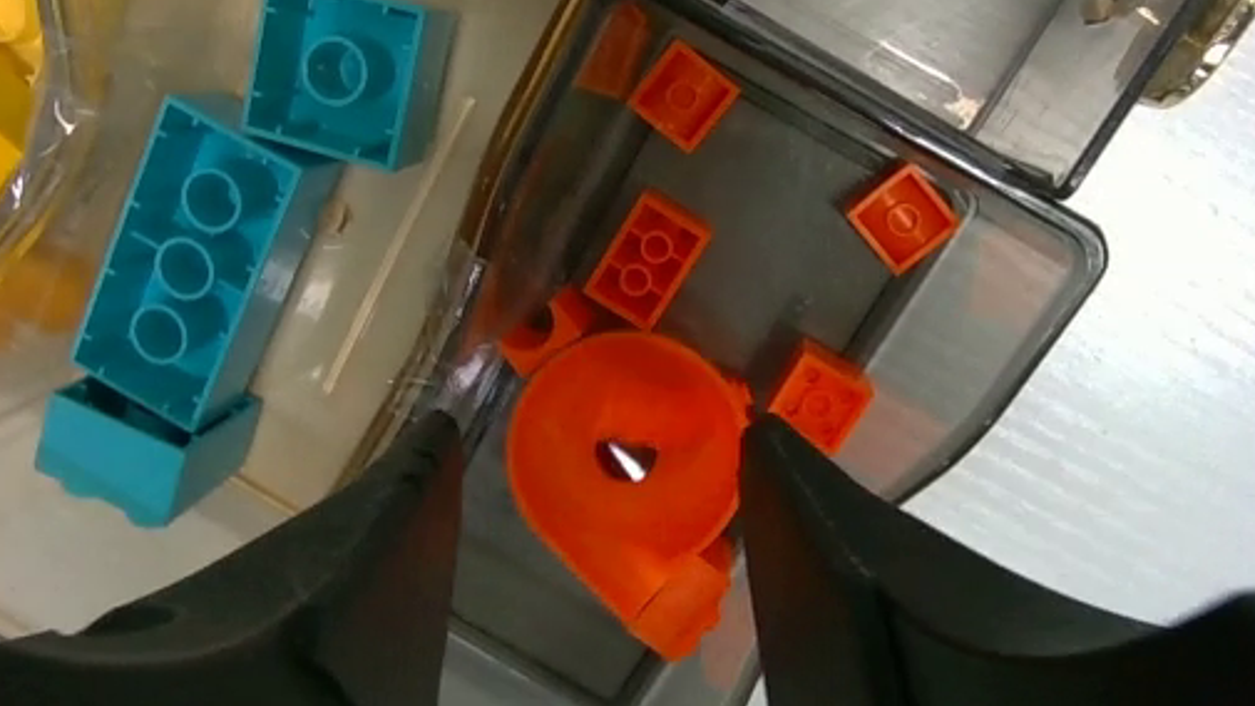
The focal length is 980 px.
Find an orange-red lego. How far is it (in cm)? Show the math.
Pixel: (903, 217)
Edge pixels: (878, 186), (931, 252)
Size in the image = √((931 - 878)² + (252 - 186)²) = 85 px
Actual size ≈ 1.6 cm
Distance from the camera = focal length × actual size / size in the image = 980 × 1.6 / 85 = 18.4 cm
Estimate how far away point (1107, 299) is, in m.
0.194
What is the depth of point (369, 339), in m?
0.219
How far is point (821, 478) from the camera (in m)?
0.113
